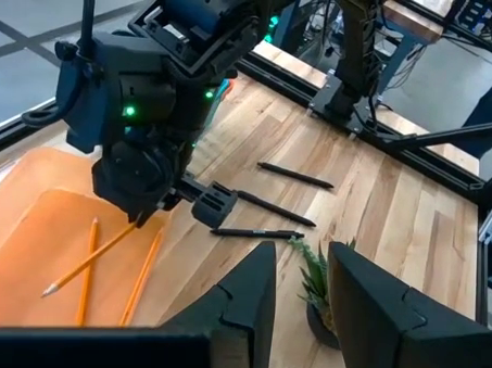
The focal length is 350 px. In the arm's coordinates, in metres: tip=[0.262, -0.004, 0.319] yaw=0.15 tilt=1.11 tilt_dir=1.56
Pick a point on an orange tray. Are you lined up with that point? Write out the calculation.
Orange tray: at (17, 244)
Spot straight below the gripper: below the image
Offset right in the image ~ -0.222 m
Offset up in the image ~ 0.175 m
Image right, in the arm's axes = (cos(yaw), sin(yaw)) = (cos(0.15), sin(0.15)) = (0.989, 0.149)
Image up, in the arm's axes = (-sin(yaw), cos(yaw)) = (-0.149, 0.989)
Move = offset right * image right + offset up * image up = -0.222 * (0.989, 0.149) + 0.175 * (-0.149, 0.989) = (-0.246, 0.140) m
Target = tip + move = (0.262, -0.004) + (-0.246, 0.140) = (0.016, 0.136) m
Length of the move = sqrt((-0.246)**2 + 0.140**2) = 0.283 m
Lined up (within 0.02 m)? 0.283 >= 0.02, so no
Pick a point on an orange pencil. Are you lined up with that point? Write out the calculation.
Orange pencil: at (140, 281)
Spot straight below the gripper: below the image
Offset right in the image ~ -0.077 m
Offset up in the image ~ 0.154 m
Image right, in the arm's axes = (cos(yaw), sin(yaw)) = (cos(0.15), sin(0.15)) = (0.989, 0.149)
Image up, in the arm's axes = (-sin(yaw), cos(yaw)) = (-0.149, 0.989)
Move = offset right * image right + offset up * image up = -0.077 * (0.989, 0.149) + 0.154 * (-0.149, 0.989) = (-0.099, 0.141) m
Target = tip + move = (0.262, -0.004) + (-0.099, 0.141) = (0.163, 0.137) m
Length of the move = sqrt((-0.099)**2 + 0.141**2) = 0.172 m
Lined up (within 0.02 m)? 0.172 >= 0.02, so no
